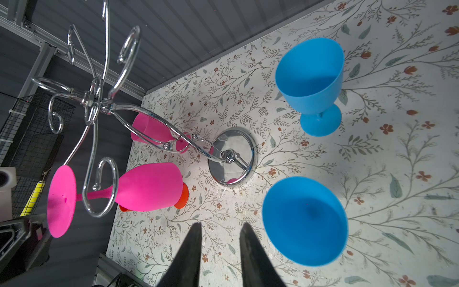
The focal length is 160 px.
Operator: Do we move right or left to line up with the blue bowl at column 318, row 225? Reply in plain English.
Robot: It's right for the blue bowl at column 318, row 225.
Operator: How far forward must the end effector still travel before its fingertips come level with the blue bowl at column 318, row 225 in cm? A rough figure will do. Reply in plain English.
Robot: That'd be 10 cm.
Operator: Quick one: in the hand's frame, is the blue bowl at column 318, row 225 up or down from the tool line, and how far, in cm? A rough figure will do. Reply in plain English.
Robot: It's 13 cm down.
